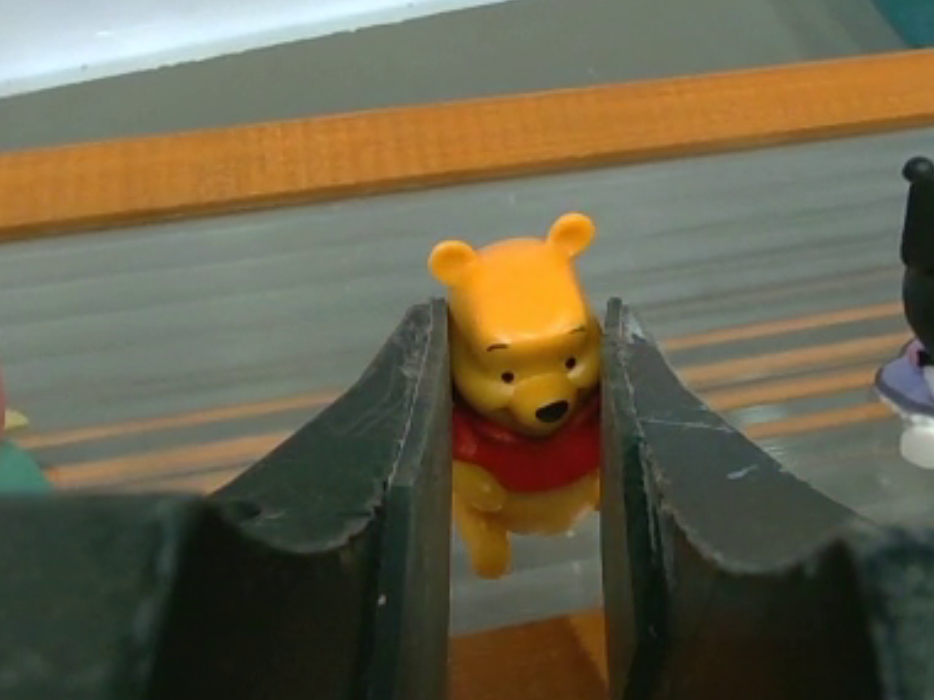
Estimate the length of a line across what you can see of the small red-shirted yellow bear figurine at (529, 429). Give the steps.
Actual size ≈ 4.4 cm
Opposite edges: (510, 240), (540, 533)
Apparent size = √((540 − 510)² + (533 − 240)²) = 295 px
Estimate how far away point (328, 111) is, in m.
0.474
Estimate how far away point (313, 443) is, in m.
0.093
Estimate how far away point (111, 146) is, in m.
0.221
